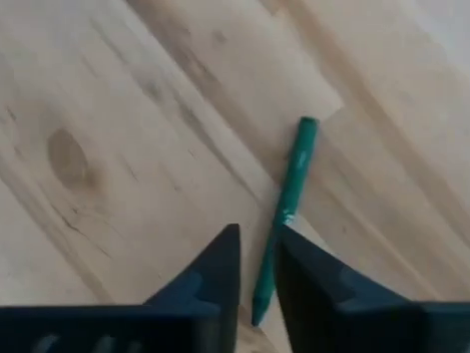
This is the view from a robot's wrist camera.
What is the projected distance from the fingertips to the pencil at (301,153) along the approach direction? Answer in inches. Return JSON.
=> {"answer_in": 1.3}
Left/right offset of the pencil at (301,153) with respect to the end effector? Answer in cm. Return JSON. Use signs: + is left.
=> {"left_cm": -1.9}
